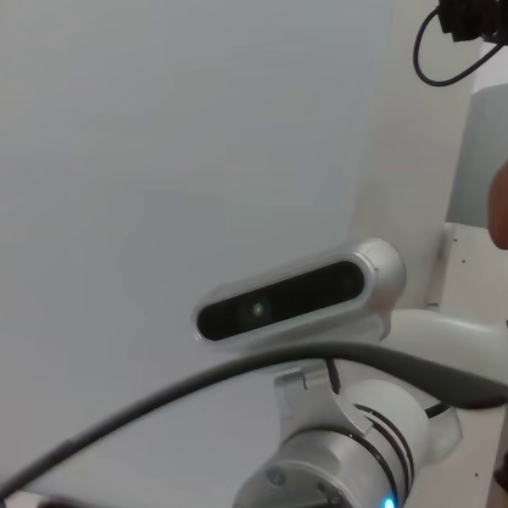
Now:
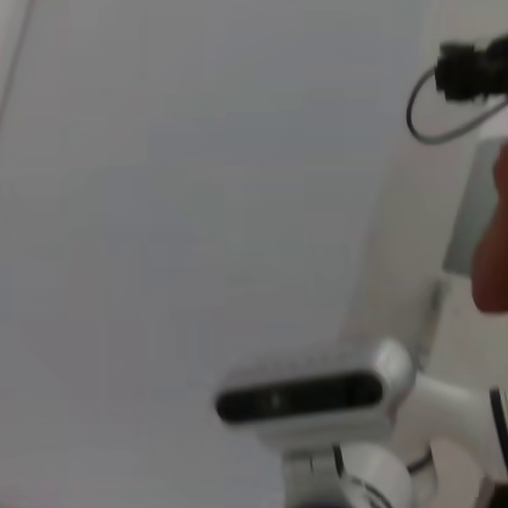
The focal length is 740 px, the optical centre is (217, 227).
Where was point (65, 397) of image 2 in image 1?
[65, 363]
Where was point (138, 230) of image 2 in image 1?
[125, 186]
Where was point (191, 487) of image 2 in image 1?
[201, 444]
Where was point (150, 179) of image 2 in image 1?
[134, 132]
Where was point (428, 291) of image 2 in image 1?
[432, 243]
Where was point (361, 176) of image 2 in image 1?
[351, 110]
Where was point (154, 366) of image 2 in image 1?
[153, 323]
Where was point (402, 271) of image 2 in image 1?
[405, 225]
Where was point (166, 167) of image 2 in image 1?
[149, 118]
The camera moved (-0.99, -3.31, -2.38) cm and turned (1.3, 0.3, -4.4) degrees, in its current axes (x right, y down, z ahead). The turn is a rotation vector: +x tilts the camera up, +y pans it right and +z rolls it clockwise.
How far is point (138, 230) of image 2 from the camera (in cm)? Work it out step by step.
In image 1: (125, 186)
Lens distortion: small
Corrected for the turn = (125, 186) rotated by (-1.3, -0.3, 4.4) degrees = (124, 196)
Disparity in y = 196 - 230 = -34 px
Pixels from centre = 196 - 227 = -31 px
Depth = (focal length * move down - pixels from centre * move ahead) / disparity = (740 * (-3.31) - (-31) * (-2.38)) / (-34) = (-2449.4 - 73.78) / (-34) = -2523.18 / (-34) = 74.2 cm
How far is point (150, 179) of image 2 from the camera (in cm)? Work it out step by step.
In image 1: (134, 132)
Lens distortion: small
Corrected for the turn = (134, 132) rotated by (-1.3, -0.3, 4.4) degrees = (137, 143)
Disparity in y = 143 - 179 = -36 px
Pixels from centre = 143 - 227 = -84 px
Depth = (focal length * move down - pixels from centre * move ahead) / disparity = (740 * (-3.31) - (-84) * (-2.38)) / (-36) = (-2449.4 - 199.92) / (-36) = -2649.32 / (-36) = 73.6 cm
